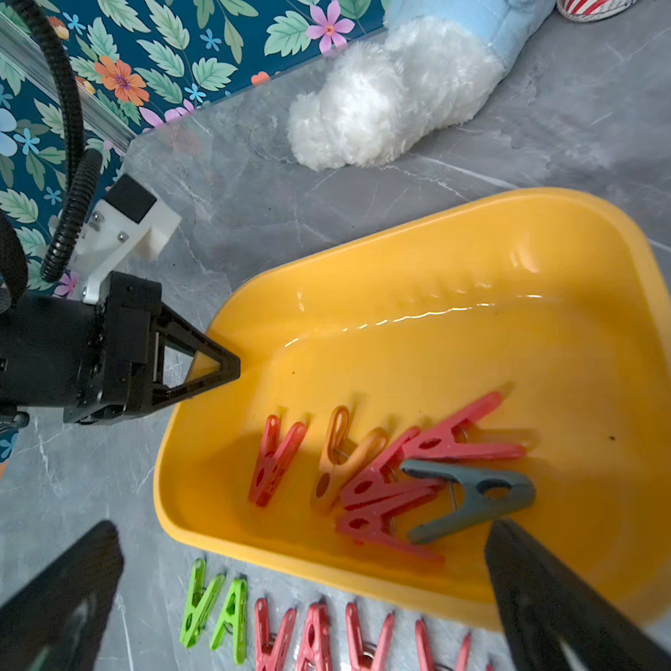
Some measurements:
Spin the picture a full turn in its own plane. Which side of the lone red peg at (273, 464) is the grey-blue peg at (473, 494) on then, left or right? Answer: Right
Judging by the camera image, is 'the gripper is not to the left of the grey-blue peg at (473, 494)' false or true? Answer: False
If the storage box at (466, 360) were knocked straight sideways toward the farther of the photo's left and right edges, which edge would it head for, right or left? Answer: Left
